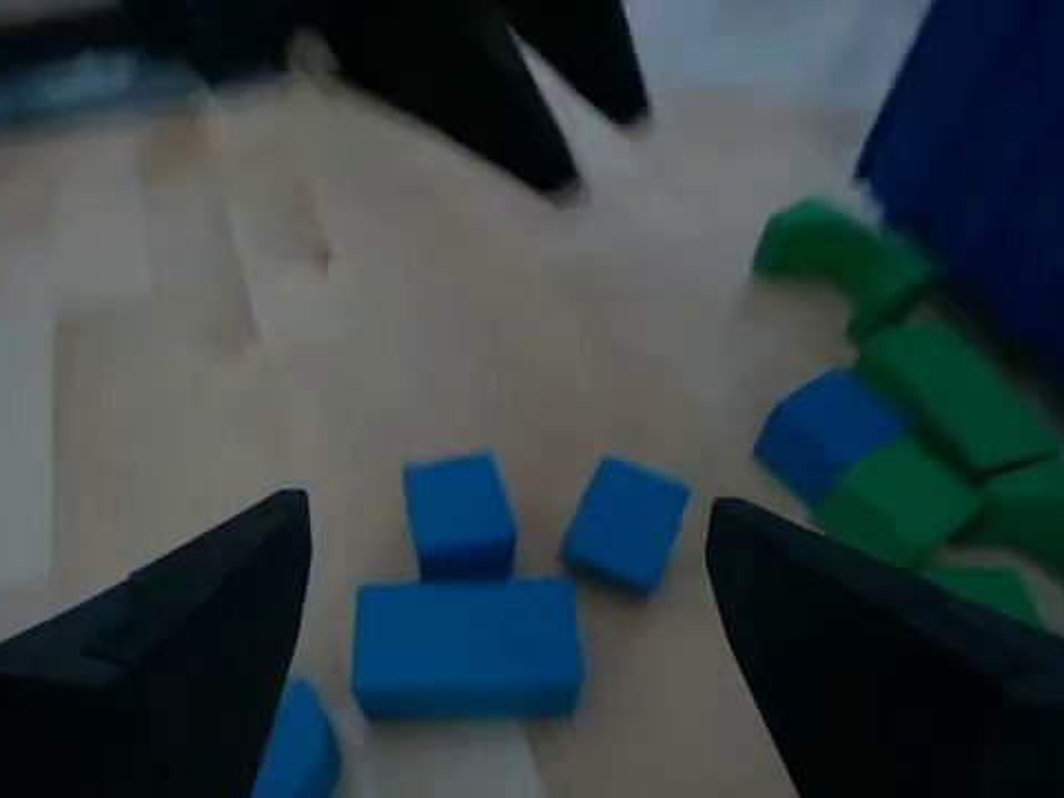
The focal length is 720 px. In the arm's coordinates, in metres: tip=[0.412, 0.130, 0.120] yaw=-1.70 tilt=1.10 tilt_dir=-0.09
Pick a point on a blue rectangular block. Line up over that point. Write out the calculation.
Blue rectangular block: pixel (466, 646)
Where the gripper would land: (510, 758)
Error right in the image ≈ -0.010 m
Error up in the image ≈ 0.019 m
Image right, in the arm's axes = (cos(yaw), sin(yaw)) = (cos(-1.70), sin(-1.70)) = (-0.129, -0.992)
Image up, in the arm's axes = (-sin(yaw), cos(yaw)) = (0.992, -0.129)
Move = error right × image right + error up × image up = -0.010 × (-0.129, -0.992) + 0.019 × (0.992, -0.129) = (0.020, 0.007) m
New position = tip + move = (0.412, 0.130) + (0.020, 0.007) = (0.432, 0.137) m
Distance to move = √(0.020² + 0.007²) = 0.021 m
Lined up to begin with (within 0.02 m)? 0.021 ≥ 0.02, so no
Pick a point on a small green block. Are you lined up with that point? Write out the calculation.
Small green block: pixel (998, 588)
Where the gripper would land: (510, 758)
Error right in the image ≈ 0.147 m
Error up in the image ≈ 0.041 m
Image right, in the arm's axes = (cos(yaw), sin(yaw)) = (cos(-1.70), sin(-1.70)) = (-0.129, -0.992)
Image up, in the arm's axes = (-sin(yaw), cos(yaw)) = (0.992, -0.129)
Move = error right × image right + error up × image up = 0.147 × (-0.129, -0.992) + 0.041 × (0.992, -0.129) = (0.022, -0.151) m
New position = tip + move = (0.412, 0.130) + (0.022, -0.151) = (0.434, -0.021) m
Distance to move = √(0.022² + (-0.151)²) = 0.153 m
Lined up (within 0.02 m)? 0.153 ≥ 0.02, so no
